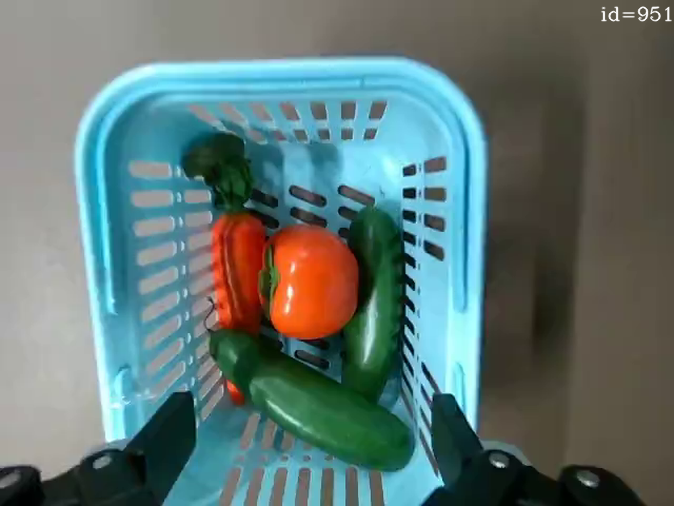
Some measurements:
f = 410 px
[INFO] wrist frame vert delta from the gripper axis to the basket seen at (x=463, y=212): 70 millimeters up
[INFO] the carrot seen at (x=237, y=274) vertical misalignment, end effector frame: 20 millimeters up
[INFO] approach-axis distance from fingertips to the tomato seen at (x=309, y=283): 121 millimeters
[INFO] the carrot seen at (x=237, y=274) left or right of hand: left
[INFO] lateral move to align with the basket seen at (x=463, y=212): 69 millimeters to the right
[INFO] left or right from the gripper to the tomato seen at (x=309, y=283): left
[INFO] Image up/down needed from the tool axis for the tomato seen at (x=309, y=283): up
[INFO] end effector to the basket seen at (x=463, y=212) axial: 50 millimeters
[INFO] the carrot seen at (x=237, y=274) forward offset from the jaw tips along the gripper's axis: 164 millimeters
